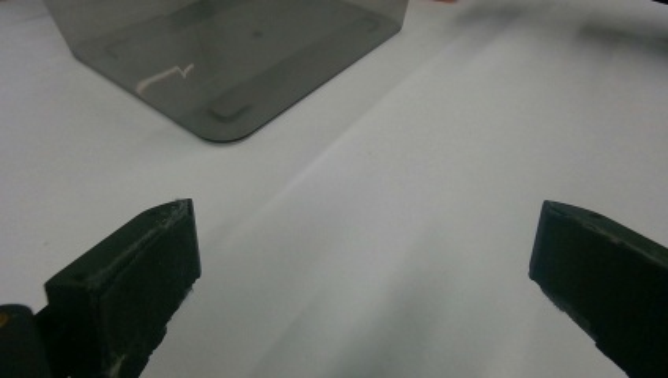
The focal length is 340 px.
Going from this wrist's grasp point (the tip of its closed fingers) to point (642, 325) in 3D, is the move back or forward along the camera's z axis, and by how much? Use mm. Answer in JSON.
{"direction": "back", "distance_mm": 49}

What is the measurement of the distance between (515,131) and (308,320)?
19.0 centimetres

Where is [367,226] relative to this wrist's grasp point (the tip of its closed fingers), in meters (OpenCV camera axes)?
(0.008, 0.011, 0.061)

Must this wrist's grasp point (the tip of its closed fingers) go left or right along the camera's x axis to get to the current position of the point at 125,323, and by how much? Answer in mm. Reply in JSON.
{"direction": "left", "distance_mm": 45}

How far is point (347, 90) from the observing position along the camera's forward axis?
247 mm

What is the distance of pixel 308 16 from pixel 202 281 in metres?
0.259

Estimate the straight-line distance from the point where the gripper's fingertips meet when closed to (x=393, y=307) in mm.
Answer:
59

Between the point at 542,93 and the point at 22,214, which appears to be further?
the point at 542,93

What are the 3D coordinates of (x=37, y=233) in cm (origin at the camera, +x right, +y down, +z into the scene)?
(-13.6, 2.0, 15.5)

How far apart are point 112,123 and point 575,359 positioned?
10.49 inches

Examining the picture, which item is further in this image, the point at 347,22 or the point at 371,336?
the point at 347,22

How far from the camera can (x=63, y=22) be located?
0.234 m

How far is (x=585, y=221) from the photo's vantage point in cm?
7.5

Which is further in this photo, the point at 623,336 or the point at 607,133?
the point at 607,133

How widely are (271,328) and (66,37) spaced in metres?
0.249

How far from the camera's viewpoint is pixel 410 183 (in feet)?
0.642

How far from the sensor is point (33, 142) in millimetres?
189

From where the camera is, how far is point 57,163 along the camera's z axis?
0.182 m

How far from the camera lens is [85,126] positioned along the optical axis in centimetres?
20.0

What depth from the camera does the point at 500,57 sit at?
0.299 m

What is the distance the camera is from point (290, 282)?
0.152 metres

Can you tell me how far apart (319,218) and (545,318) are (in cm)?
11.4

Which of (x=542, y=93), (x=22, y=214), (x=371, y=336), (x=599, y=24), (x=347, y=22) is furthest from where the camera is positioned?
(x=599, y=24)

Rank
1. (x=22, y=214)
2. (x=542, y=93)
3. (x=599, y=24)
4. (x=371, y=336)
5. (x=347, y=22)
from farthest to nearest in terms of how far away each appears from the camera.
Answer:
(x=599, y=24) > (x=347, y=22) > (x=542, y=93) > (x=22, y=214) > (x=371, y=336)

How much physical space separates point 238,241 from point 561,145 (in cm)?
21.8

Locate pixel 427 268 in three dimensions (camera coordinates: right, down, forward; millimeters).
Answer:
(45, 38, 163)

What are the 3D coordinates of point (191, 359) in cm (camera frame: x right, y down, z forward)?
(-5.4, 6.5, 12.9)
